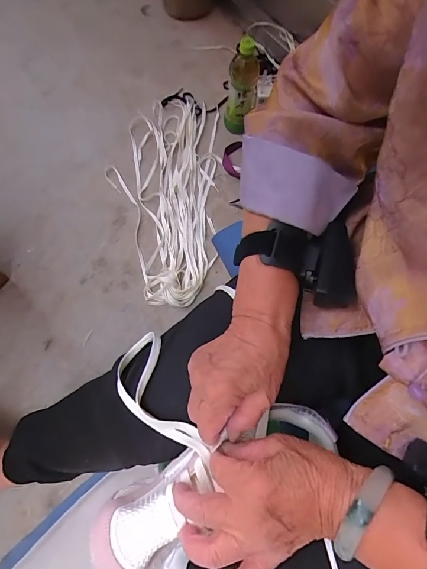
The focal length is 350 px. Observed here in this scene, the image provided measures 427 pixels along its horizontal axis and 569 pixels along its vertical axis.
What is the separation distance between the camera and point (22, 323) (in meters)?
0.72

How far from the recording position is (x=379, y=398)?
0.28 m

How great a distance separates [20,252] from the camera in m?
0.78

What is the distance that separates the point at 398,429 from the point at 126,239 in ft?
2.17

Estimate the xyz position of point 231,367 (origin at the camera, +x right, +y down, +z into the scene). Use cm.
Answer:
(1.4, 6.3, 26.3)

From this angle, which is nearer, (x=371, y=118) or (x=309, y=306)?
(x=371, y=118)

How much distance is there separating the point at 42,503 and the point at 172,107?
0.96m

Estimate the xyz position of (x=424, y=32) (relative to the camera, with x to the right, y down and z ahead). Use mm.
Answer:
(103, -123, 169)

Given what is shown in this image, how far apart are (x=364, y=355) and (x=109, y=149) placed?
83.7 centimetres

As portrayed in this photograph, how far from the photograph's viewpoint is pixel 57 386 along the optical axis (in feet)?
2.24

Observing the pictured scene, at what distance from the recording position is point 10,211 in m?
0.82

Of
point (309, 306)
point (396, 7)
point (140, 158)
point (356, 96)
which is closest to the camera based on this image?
point (396, 7)

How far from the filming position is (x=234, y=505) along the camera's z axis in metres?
0.24

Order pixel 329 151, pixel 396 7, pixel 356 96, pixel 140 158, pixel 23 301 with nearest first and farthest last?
1. pixel 396 7
2. pixel 356 96
3. pixel 329 151
4. pixel 23 301
5. pixel 140 158

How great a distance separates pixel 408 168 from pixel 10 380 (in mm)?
751

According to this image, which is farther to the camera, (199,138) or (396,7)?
(199,138)

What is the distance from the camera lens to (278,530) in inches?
9.14

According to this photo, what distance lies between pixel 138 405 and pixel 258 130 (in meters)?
0.27

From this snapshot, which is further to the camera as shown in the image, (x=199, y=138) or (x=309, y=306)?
(x=199, y=138)

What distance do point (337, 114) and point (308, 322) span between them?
0.17m

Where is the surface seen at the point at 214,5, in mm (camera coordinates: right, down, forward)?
(6, -1066, 1324)

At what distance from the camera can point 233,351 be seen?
0.27m

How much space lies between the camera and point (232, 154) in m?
0.89
